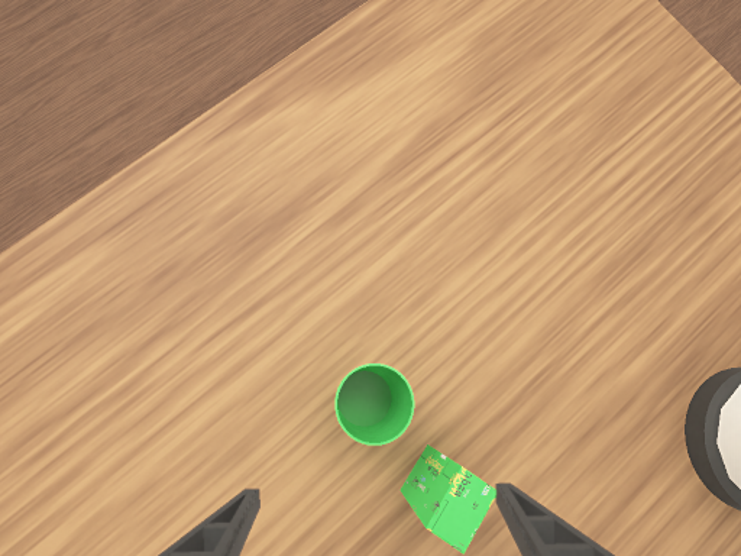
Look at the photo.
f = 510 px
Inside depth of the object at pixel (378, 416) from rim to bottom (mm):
60
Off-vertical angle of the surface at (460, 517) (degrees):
90
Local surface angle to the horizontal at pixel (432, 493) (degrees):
90
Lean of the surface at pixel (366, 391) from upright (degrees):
90
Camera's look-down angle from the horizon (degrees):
78
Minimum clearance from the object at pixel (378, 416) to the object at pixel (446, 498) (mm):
28
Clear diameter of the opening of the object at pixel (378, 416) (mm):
36
